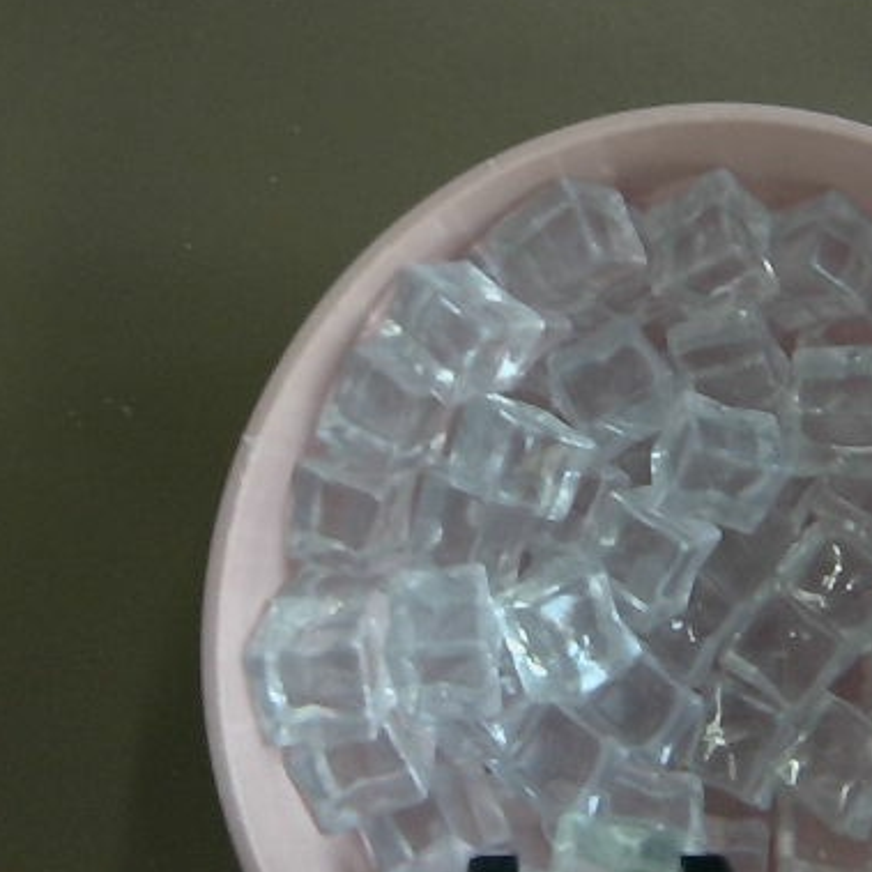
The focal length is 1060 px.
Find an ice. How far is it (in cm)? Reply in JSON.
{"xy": [567, 638], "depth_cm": 23.1}
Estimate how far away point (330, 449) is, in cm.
22.5
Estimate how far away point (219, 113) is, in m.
0.299
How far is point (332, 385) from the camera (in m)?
0.221
